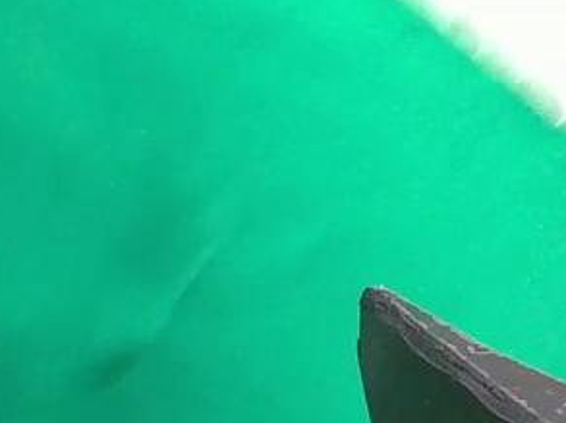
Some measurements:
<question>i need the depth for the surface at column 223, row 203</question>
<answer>12.2 inches</answer>
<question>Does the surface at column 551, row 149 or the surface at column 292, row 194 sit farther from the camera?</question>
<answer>the surface at column 551, row 149</answer>
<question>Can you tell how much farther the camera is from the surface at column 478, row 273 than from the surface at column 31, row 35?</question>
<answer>5.5 inches</answer>
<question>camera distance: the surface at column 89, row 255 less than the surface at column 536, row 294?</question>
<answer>yes</answer>
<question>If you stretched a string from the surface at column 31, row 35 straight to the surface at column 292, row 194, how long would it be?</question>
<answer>5.1 inches</answer>
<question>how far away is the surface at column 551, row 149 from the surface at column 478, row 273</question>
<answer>3.5 inches</answer>
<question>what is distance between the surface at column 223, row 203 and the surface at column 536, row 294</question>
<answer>8.0 inches</answer>
